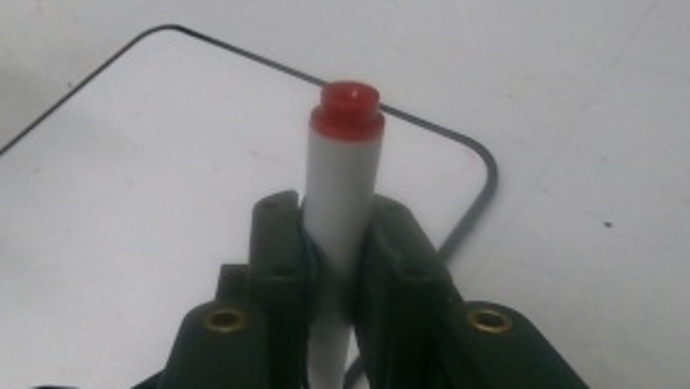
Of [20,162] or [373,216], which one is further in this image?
[20,162]

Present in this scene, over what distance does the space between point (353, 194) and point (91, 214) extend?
0.163 meters

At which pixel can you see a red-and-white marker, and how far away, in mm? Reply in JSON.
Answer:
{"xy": [336, 206], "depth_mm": 86}

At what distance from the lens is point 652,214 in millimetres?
182

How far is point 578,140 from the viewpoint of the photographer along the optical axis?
8.03 inches

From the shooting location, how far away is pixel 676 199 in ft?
0.605

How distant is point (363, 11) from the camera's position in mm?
269

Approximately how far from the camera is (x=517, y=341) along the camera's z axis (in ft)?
0.229

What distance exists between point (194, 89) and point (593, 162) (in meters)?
0.169

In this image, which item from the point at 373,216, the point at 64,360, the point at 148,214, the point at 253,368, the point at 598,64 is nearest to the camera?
the point at 253,368

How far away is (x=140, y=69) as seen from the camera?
26.3 centimetres

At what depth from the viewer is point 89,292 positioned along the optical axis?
7.34 inches

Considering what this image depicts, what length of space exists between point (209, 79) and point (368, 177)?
0.186 m

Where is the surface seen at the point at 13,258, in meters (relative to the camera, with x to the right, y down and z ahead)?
(-0.135, 0.026, 0.201)

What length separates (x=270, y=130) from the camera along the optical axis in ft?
0.731

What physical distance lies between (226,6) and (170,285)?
17.3 cm

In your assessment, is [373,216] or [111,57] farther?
[111,57]

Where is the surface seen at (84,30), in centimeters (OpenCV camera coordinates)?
(-15.2, -9.6, 29.9)
